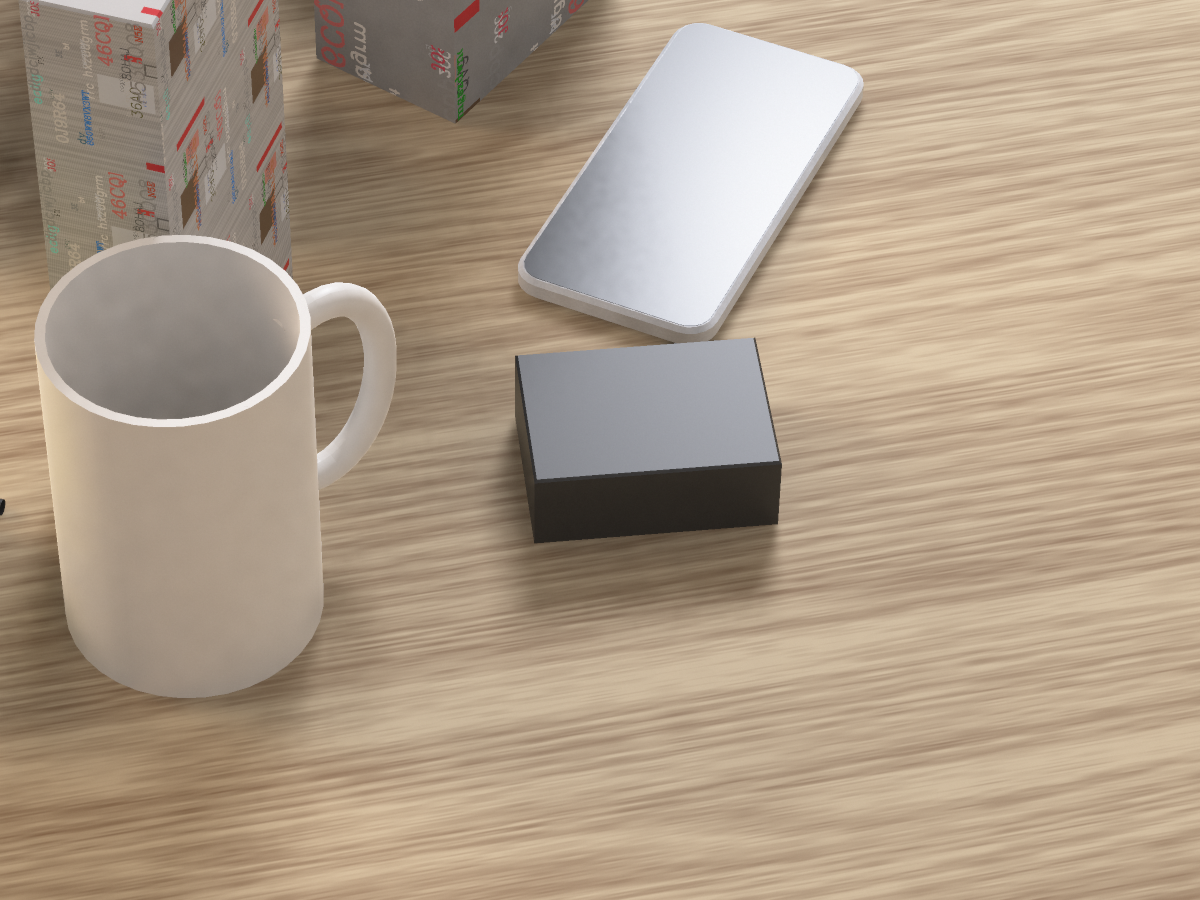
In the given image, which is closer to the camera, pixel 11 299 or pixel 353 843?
pixel 353 843

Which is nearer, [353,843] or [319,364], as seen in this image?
[353,843]

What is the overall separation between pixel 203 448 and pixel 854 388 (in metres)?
0.254

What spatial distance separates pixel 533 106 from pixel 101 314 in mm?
253

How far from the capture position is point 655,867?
118.8cm

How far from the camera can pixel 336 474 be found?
4.122 ft

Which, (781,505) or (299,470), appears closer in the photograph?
(299,470)

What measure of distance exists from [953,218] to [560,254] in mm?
133

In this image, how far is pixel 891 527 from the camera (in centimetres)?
128.2

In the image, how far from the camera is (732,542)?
50.26 inches

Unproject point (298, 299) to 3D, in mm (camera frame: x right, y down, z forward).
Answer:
(-85, -43, 1184)

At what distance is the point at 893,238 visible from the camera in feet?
4.503

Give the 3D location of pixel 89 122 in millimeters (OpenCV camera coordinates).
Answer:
(-145, -93, 1187)

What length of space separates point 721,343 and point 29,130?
10.37 inches

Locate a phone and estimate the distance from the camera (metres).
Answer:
(691, 184), 1.377 metres

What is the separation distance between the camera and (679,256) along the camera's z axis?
4.439 feet

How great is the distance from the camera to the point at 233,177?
4.123 ft

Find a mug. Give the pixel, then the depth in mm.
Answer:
[198, 496], 1169 mm

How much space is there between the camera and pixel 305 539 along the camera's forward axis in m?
1.215
